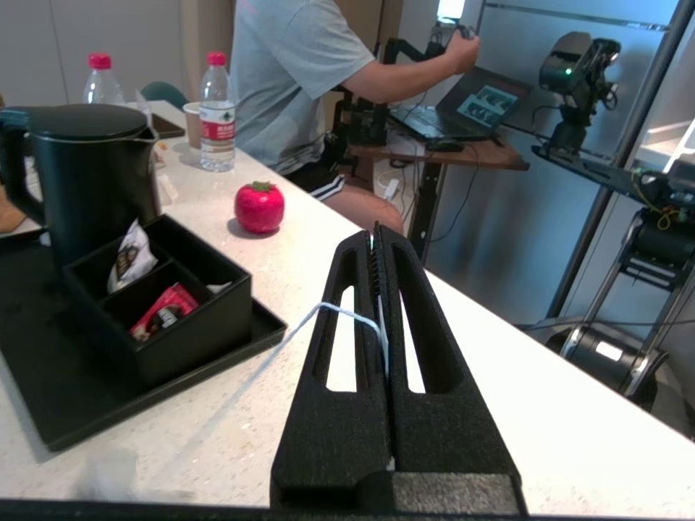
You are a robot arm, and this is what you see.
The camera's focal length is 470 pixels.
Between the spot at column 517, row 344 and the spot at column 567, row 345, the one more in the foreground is the spot at column 517, row 344.
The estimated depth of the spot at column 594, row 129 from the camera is 145cm.
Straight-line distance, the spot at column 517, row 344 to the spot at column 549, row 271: 120cm.
